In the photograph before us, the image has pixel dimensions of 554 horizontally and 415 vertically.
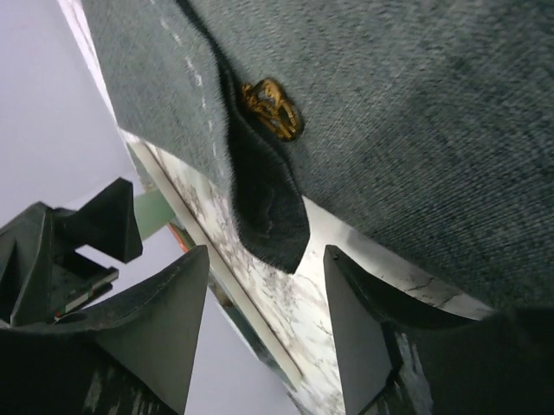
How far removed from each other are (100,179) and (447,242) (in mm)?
968

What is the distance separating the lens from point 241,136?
14.9 centimetres

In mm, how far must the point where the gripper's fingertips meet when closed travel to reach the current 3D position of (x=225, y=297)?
568

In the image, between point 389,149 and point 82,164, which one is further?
point 82,164

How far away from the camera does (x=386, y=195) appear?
0.103 m

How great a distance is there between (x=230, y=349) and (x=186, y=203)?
533 millimetres

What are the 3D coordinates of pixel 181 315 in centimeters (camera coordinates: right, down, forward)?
(-3.1, 3.4, 10.8)

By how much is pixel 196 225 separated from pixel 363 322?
0.428 metres

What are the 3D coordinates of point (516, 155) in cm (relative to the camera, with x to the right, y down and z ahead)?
(4.7, -1.1, 6.6)

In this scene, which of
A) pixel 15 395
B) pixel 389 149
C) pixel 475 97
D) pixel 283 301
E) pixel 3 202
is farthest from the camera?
pixel 3 202

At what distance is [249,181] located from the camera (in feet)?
0.510

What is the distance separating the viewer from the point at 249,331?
636 mm

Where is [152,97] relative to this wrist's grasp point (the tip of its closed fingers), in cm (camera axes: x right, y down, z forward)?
(-7.7, -9.3, 7.2)

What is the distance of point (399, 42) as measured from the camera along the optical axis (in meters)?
0.074

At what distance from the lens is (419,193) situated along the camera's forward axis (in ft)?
0.301

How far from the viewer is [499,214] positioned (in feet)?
0.247

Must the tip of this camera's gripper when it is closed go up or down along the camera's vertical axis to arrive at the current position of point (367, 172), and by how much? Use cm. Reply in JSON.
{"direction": "up", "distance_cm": 3.1}

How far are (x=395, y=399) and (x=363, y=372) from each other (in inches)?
0.66

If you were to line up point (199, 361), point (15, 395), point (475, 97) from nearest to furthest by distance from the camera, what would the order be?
point (15, 395) → point (475, 97) → point (199, 361)

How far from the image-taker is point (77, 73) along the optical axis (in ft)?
1.916

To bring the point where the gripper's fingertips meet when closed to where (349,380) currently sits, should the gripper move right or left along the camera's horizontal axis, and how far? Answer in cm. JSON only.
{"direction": "right", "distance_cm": 2.7}

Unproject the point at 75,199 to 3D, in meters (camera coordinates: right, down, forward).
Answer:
(-0.540, -0.027, 0.894)

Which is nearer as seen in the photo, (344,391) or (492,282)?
(492,282)

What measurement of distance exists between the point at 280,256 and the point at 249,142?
5.3cm

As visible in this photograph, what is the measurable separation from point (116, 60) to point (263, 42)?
0.549ft

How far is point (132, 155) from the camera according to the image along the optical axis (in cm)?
54.8

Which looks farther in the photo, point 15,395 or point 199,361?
point 199,361
